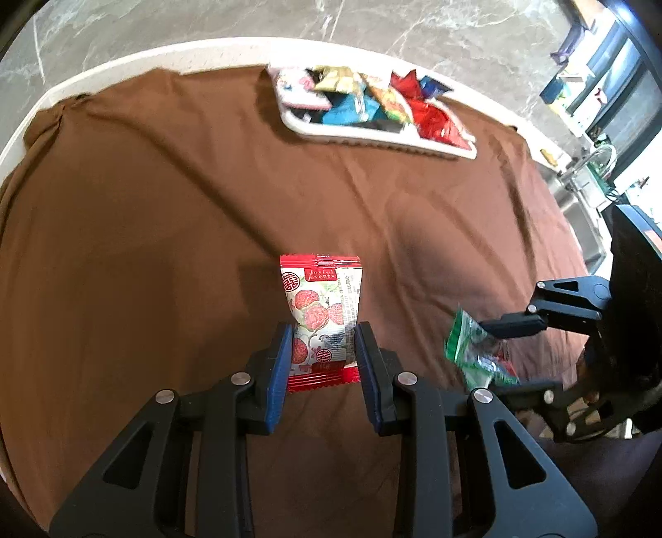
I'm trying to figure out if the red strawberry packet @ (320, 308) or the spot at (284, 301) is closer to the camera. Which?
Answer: the red strawberry packet @ (320, 308)
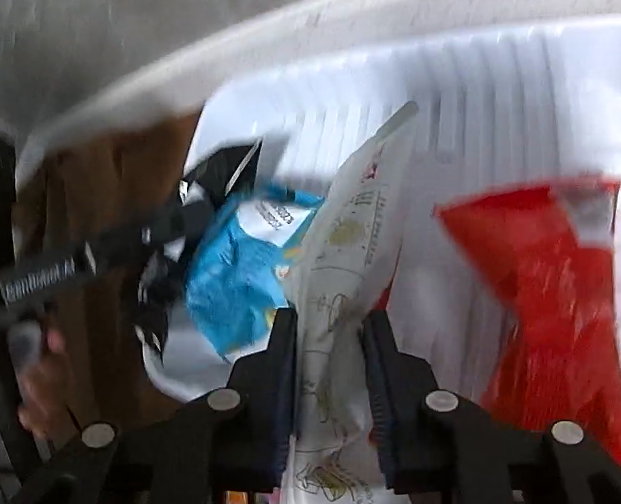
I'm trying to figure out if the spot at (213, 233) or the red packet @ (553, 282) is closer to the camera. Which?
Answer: the red packet @ (553, 282)
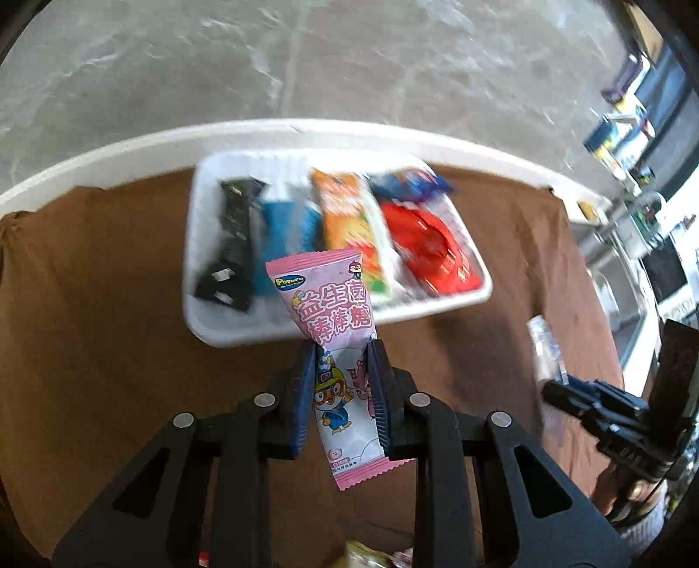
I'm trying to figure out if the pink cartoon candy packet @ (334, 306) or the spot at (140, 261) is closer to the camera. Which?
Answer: the pink cartoon candy packet @ (334, 306)
